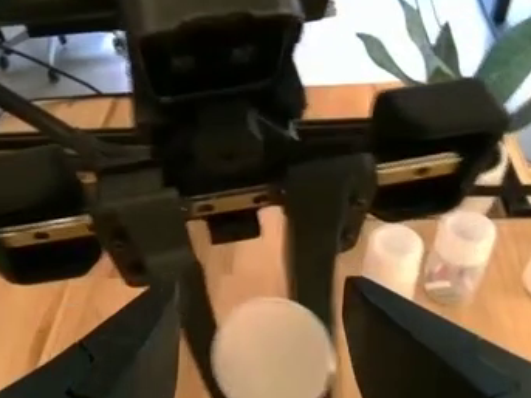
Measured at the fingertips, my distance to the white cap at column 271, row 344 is 0.010 m.
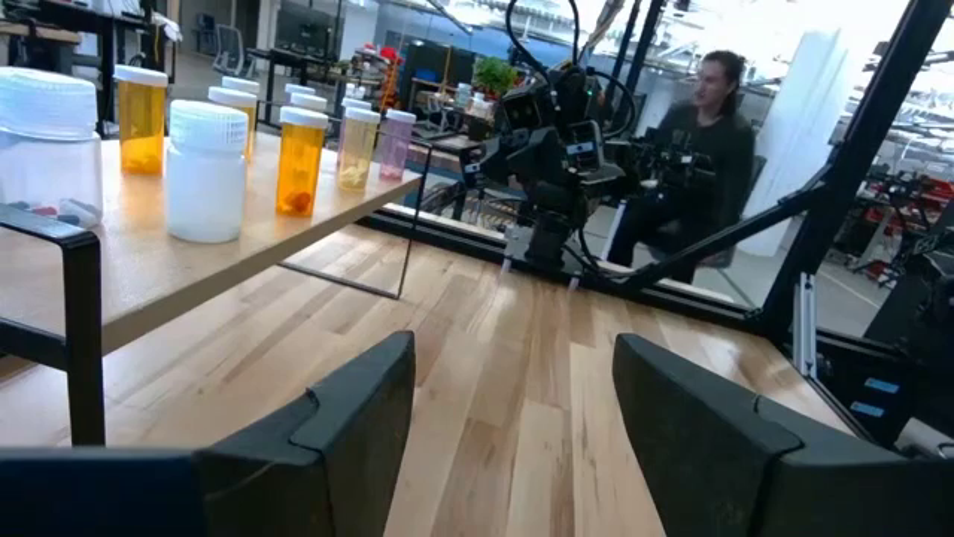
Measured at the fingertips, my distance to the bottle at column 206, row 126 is 0.182 m.
